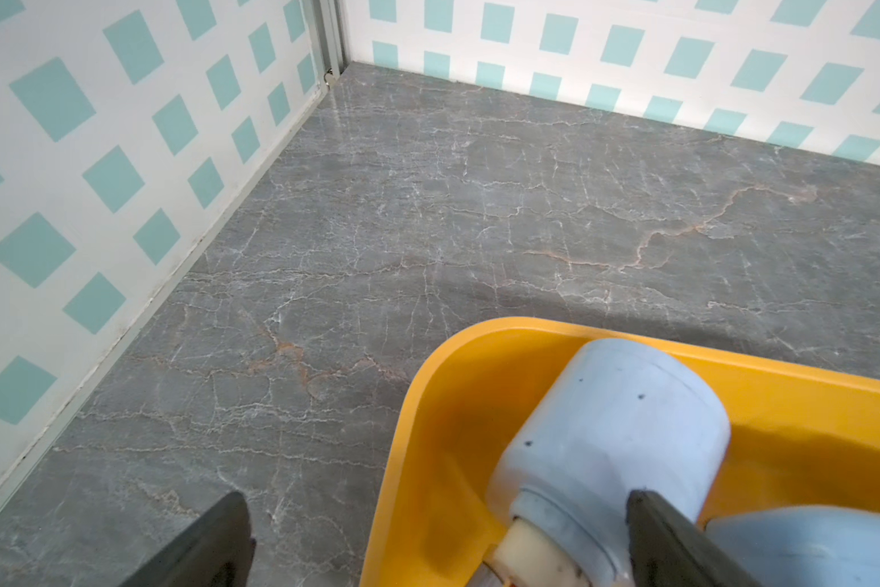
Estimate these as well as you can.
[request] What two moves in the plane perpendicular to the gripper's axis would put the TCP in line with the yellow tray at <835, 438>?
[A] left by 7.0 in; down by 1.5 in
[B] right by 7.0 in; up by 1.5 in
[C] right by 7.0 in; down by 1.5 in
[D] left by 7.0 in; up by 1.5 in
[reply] C
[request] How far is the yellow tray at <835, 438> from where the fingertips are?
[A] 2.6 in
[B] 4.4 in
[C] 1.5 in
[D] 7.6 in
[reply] D
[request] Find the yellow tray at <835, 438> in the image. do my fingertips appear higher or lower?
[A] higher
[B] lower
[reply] B
